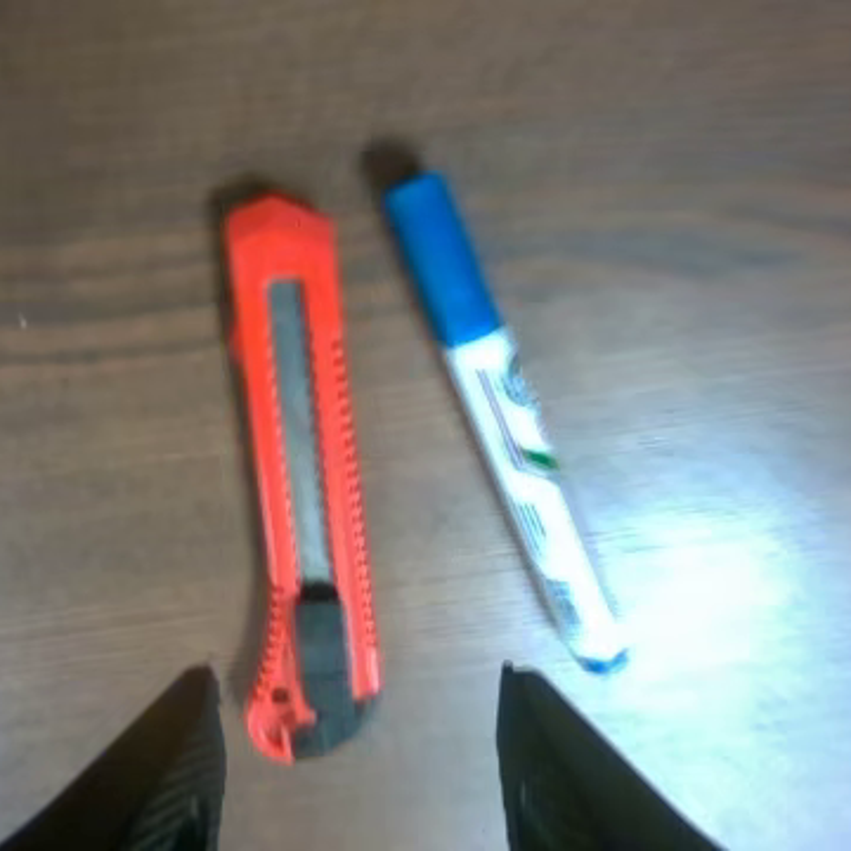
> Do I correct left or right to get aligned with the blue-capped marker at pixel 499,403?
Right
